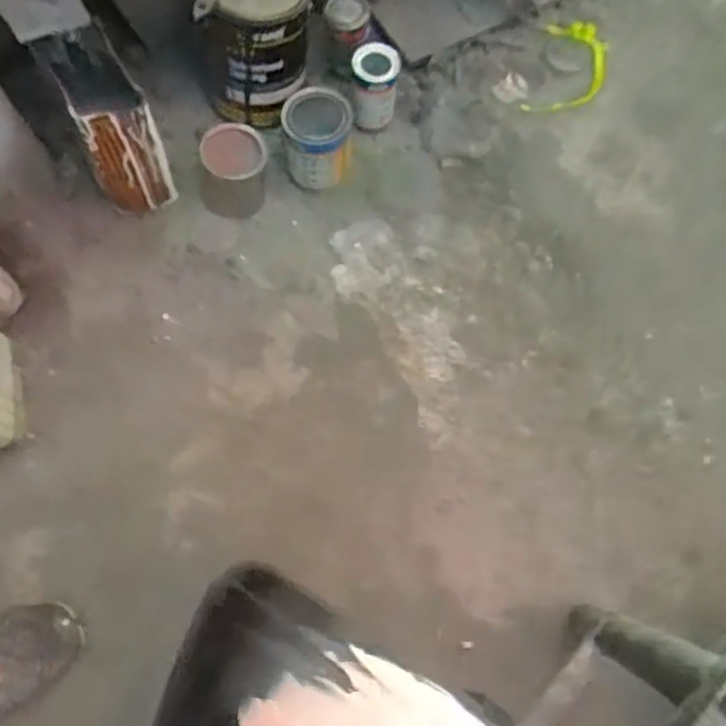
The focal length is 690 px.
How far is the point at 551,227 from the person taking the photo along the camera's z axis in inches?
45.39

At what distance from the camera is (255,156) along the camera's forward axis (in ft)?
3.312

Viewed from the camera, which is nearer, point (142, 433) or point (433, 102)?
point (142, 433)

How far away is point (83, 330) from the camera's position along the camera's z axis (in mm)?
1033

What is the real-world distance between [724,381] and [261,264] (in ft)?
2.437

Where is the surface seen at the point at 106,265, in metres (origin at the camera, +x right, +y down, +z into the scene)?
(-0.398, -0.152, 1.052)

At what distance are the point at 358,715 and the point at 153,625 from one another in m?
0.658

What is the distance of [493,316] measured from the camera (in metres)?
1.073

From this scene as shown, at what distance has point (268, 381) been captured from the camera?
1.007 m

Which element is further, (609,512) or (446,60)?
(446,60)

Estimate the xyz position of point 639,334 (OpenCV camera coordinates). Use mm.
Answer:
(439, -46, 1111)

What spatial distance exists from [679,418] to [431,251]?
0.452 metres

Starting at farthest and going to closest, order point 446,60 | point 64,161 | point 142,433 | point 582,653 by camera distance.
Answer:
point 446,60
point 64,161
point 142,433
point 582,653

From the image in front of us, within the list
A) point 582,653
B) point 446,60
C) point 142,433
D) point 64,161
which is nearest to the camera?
point 582,653

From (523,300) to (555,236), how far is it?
0.144 metres

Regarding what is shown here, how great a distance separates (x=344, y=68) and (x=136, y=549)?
31.45 inches

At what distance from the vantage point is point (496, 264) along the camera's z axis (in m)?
1.106

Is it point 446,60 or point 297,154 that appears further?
point 446,60

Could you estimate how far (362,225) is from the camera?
3.544 ft

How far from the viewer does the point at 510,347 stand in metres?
1.063

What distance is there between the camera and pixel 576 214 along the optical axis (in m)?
1.162

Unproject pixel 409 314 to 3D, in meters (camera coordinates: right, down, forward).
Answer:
(0.071, -0.074, 1.052)

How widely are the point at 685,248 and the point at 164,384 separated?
2.860ft
